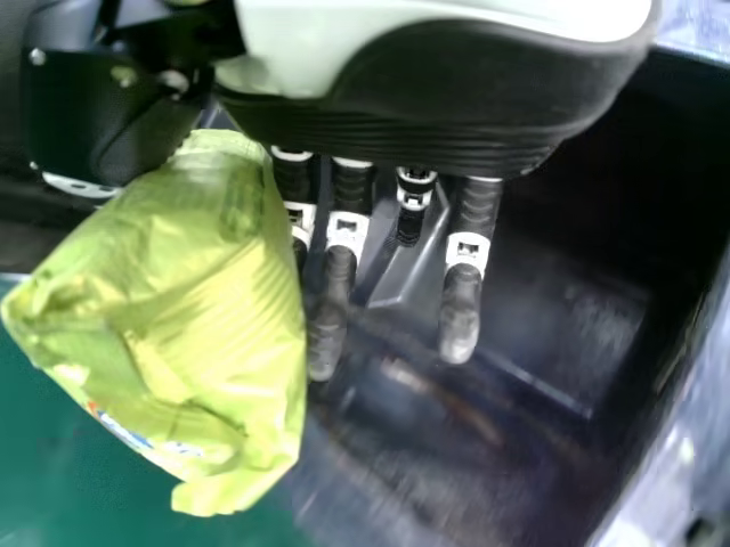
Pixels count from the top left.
the surface at (x=14, y=210)–the surface at (x=406, y=532) distance: 26 cm
straight-line distance the surface at (x=695, y=511) to the surface at (x=355, y=483): 12 cm
sensor-to-surface at (x=355, y=483) distance: 14 cm
the surface at (x=406, y=532)/the surface at (x=662, y=464) closer to camera: the surface at (x=662, y=464)
the surface at (x=14, y=210) depth estimate: 18 cm
estimated depth of the surface at (x=365, y=501): 14 cm
